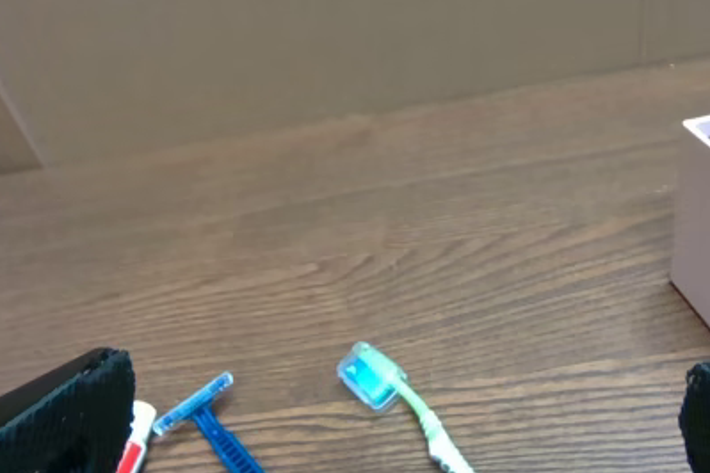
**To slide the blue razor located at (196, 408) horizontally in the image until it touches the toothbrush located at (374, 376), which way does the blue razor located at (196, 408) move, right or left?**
right

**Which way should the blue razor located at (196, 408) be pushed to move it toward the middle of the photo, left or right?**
right

